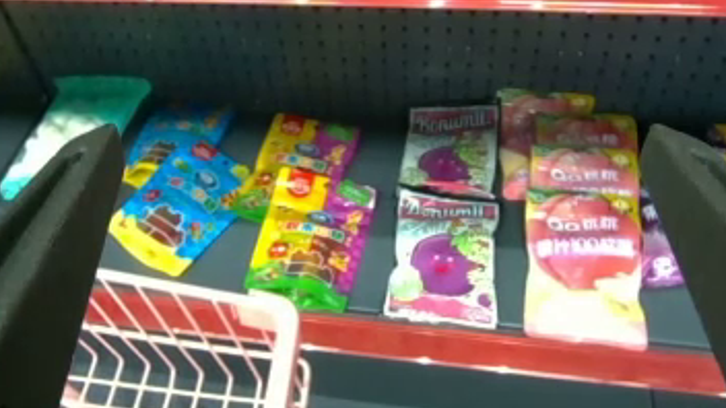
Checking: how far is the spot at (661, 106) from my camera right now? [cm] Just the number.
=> 79.6
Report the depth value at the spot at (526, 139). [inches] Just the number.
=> 30.7
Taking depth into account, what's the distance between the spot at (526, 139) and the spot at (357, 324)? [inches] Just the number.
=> 11.8
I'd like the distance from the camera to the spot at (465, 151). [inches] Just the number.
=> 30.9
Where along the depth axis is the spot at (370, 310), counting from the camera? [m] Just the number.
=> 0.673
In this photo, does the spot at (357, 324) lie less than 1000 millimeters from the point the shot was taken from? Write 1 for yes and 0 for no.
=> 1
